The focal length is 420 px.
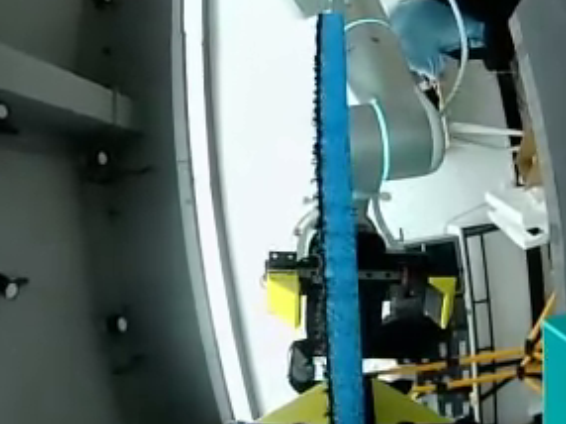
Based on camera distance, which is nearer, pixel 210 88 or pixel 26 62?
pixel 26 62

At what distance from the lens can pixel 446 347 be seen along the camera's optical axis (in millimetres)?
2533

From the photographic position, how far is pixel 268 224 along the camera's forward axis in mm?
3337

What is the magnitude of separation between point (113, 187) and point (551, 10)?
3320 mm

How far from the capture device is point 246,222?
339.1 centimetres

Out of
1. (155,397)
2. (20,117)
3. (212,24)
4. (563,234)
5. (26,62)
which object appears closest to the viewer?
(563,234)

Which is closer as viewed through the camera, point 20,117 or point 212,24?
point 20,117

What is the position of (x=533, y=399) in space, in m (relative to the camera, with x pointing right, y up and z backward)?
(1.894, -1.475, -2.586)

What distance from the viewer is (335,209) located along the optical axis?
8.4cm

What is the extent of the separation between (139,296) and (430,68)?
2718 mm

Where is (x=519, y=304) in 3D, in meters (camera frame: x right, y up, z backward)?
(1.811, -0.720, -2.808)

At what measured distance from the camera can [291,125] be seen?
3278 millimetres

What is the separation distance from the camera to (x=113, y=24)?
3327mm

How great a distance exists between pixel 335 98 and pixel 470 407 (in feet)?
10.041

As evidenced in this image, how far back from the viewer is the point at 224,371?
3.035 m

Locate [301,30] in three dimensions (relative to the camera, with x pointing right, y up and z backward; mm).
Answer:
(115, 1507, -3260)

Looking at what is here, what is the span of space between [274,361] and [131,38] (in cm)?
302.4

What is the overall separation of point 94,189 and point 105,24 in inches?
59.45

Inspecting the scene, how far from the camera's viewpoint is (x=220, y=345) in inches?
120.24

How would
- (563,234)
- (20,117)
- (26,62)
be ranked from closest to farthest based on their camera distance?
(563,234) < (26,62) < (20,117)

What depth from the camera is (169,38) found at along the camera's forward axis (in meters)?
3.253

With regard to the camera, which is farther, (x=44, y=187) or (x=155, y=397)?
(x=155, y=397)

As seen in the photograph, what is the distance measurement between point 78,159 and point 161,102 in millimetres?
818
